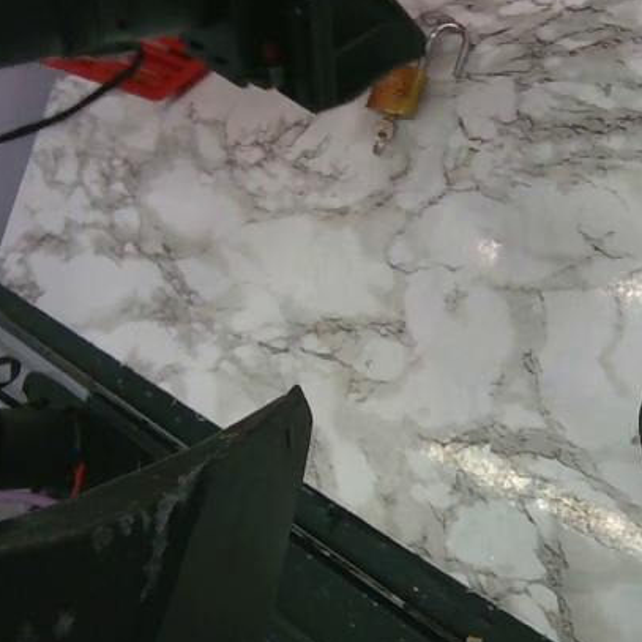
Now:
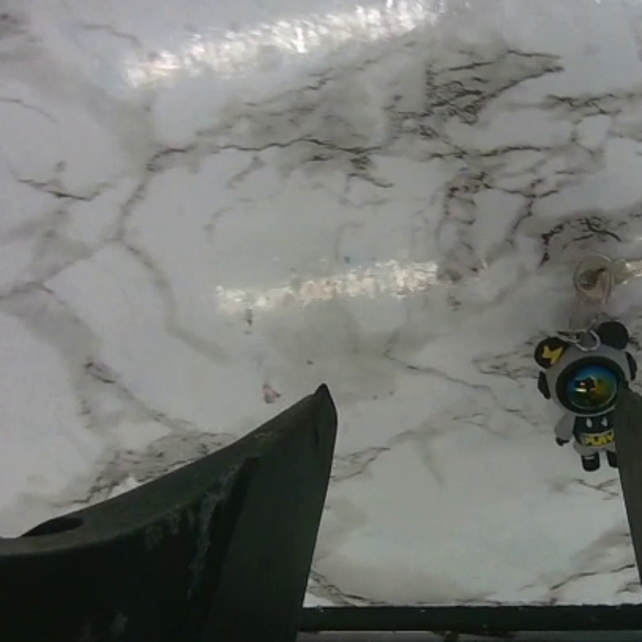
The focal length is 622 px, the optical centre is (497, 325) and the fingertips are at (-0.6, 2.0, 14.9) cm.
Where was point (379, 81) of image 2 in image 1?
out of view
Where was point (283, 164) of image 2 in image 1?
out of view
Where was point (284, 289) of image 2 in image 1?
out of view
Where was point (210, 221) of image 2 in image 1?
out of view
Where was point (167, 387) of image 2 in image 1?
[568, 395]
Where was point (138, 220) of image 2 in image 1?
[635, 282]
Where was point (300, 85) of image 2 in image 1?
out of view
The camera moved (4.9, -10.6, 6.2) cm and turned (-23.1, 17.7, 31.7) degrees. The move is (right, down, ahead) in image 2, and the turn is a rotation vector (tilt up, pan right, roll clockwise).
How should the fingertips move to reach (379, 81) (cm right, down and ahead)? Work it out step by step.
Match in image 1: out of view, so can't triangulate
Depth ≈ 18.2 cm
Right of the camera = (x - centre x) · depth / focal length = (379 - 497) · 18.2 / 622 = -3.5 cm
Down from the camera = (y - centre y) · depth / focal length = (81 - 325) · 18.2 / 622 = -7.1 cm
Offset = (right, down, depth) - fingertips = (-3.5, -7.1, 18.2) - (-0.6, 2.0, 14.9) = (-2.9, -9.1, 3.3) cm
Would the fingertips close on that exact spot? no
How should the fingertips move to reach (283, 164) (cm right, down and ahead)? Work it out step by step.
Match in image 1: out of view, so can't triangulate
Depth ≈ 19.6 cm
Right of the camera = (x - centre x) · depth / focal length = (283 - 497) · 19.6 / 622 = -6.7 cm
Down from the camera = (y - centre y) · depth / focal length = (164 - 325) · 19.6 / 622 = -5.1 cm
Offset = (right, down, depth) - fingertips = (-6.7, -5.1, 19.6) - (-0.6, 2.0, 14.9) = (-6.1, -7.1, 4.7) cm
Would the fingertips close on that exact spot? no
